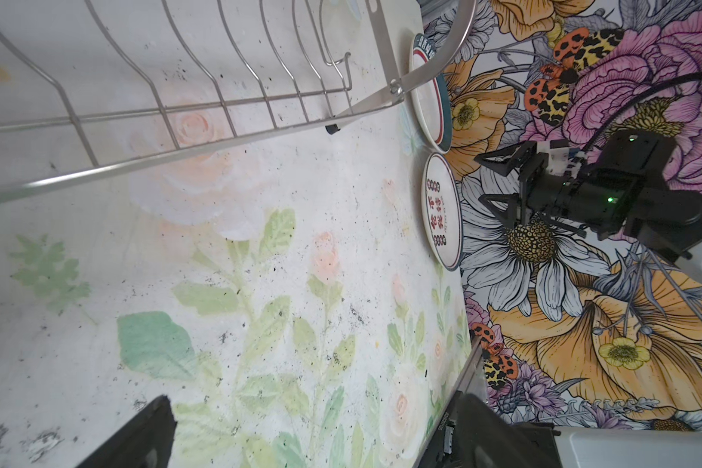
How far is the dish rack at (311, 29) from my fingertips, in cm?
=> Around 33.8cm.
